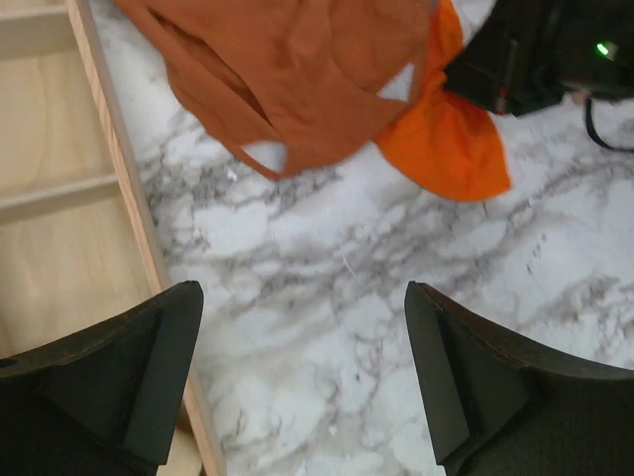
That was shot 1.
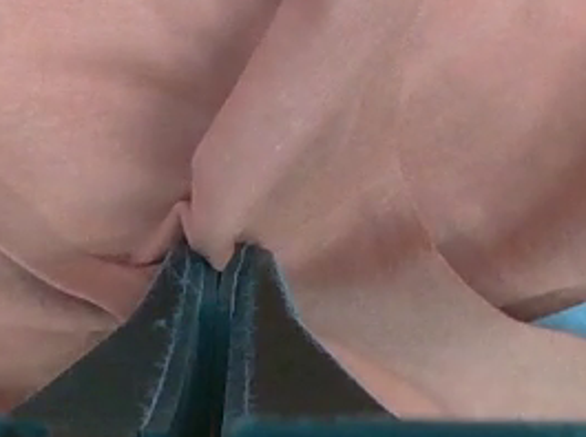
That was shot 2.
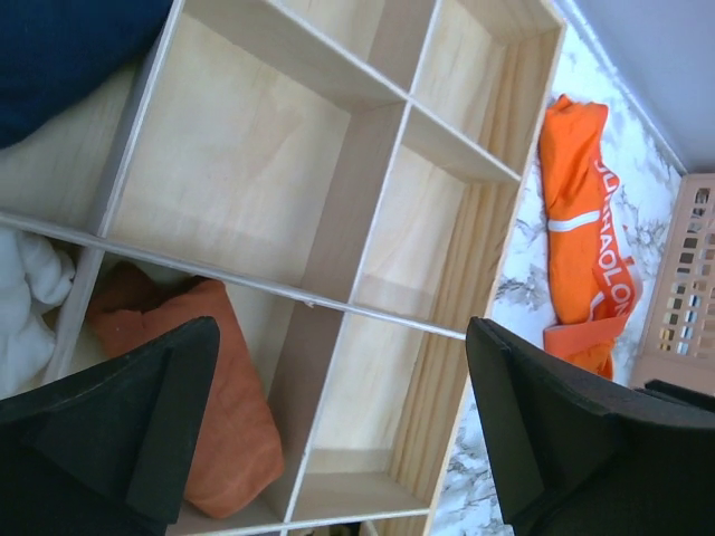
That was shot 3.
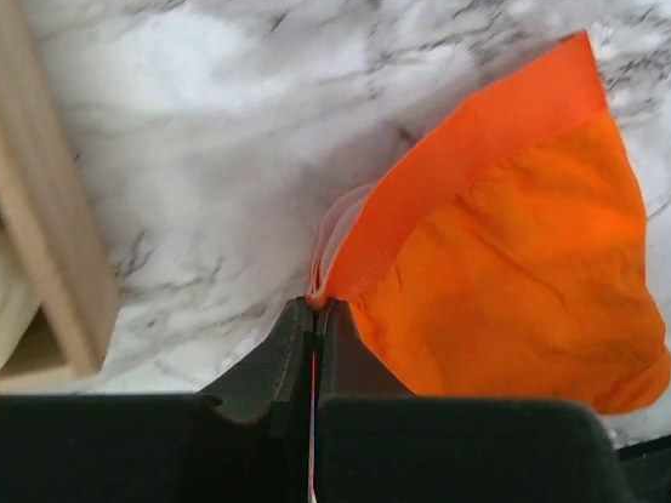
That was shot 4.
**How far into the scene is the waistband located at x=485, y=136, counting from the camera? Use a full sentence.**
The waistband located at x=485, y=136 is at a depth of 18.0cm.

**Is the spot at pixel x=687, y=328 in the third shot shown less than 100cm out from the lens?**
yes

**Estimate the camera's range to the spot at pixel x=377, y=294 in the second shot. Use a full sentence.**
From where the picture was taken, the spot at pixel x=377, y=294 in the second shot is about 15.8cm away.

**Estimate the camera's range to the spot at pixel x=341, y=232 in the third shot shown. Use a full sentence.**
The spot at pixel x=341, y=232 in the third shot shown sits 23.1cm from the camera.

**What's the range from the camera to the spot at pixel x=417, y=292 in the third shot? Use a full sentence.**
In camera coordinates, the spot at pixel x=417, y=292 in the third shot has a depth of 30.3cm.

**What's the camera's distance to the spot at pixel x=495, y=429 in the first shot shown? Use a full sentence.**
Relative to the camera, the spot at pixel x=495, y=429 in the first shot shown sits at a depth of 7.4cm.

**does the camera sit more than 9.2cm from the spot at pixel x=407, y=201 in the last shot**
yes

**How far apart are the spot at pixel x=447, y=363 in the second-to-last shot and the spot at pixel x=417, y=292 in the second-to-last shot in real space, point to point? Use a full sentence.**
Going straight from the spot at pixel x=447, y=363 in the second-to-last shot to the spot at pixel x=417, y=292 in the second-to-last shot covers 5.2cm.

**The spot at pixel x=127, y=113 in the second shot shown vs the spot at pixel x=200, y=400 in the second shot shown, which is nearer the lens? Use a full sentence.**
For the spot at pixel x=127, y=113 in the second shot shown versus the spot at pixel x=200, y=400 in the second shot shown, closer to the camera is the spot at pixel x=200, y=400 in the second shot shown.

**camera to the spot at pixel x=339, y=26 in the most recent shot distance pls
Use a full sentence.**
The spot at pixel x=339, y=26 in the most recent shot has a depth from the camera of 16.8cm.

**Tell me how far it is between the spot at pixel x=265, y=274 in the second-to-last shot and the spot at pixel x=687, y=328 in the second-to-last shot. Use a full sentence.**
Measured point to point, the spot at pixel x=265, y=274 in the second-to-last shot and the spot at pixel x=687, y=328 in the second-to-last shot are 55.5cm apart.

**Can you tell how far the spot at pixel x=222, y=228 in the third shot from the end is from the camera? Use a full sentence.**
Judging by eye, the spot at pixel x=222, y=228 in the third shot from the end is 13.8cm from the camera.

